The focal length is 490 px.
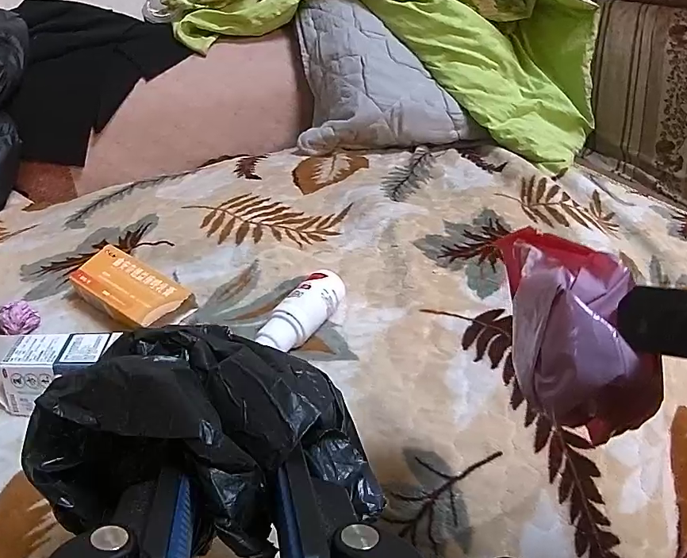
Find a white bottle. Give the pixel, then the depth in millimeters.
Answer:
[305, 313], 271 millimeters

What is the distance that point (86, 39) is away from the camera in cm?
55.6

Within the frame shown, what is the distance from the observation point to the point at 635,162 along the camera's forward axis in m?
0.546

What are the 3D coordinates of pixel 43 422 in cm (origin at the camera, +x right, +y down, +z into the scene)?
(-6.7, 3.2, 9.3)

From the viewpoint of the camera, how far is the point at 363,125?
0.604 meters

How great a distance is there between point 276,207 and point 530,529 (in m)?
0.360

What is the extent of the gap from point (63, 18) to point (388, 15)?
471 millimetres

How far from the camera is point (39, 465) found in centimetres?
9.0

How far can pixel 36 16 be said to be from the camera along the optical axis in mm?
563

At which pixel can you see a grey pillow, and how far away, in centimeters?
(377, 82), 60.3 centimeters

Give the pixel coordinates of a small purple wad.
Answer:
[20,318]

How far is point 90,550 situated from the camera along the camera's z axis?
2.45 inches

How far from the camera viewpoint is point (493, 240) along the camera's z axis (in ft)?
1.349

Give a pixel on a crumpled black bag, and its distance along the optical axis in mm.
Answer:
(190, 416), 91 mm

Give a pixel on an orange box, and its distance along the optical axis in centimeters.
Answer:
(131, 290), 27.9 centimeters

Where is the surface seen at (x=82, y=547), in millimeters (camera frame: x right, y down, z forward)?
(-40, 44, 62)

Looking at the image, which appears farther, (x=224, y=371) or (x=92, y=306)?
(x=92, y=306)

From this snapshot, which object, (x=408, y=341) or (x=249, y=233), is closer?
(x=408, y=341)

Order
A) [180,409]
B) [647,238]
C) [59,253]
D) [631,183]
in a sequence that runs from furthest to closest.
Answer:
1. [631,183]
2. [647,238]
3. [59,253]
4. [180,409]

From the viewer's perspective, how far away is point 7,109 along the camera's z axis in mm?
510

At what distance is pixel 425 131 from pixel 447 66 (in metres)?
0.118

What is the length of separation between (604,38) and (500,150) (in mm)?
243
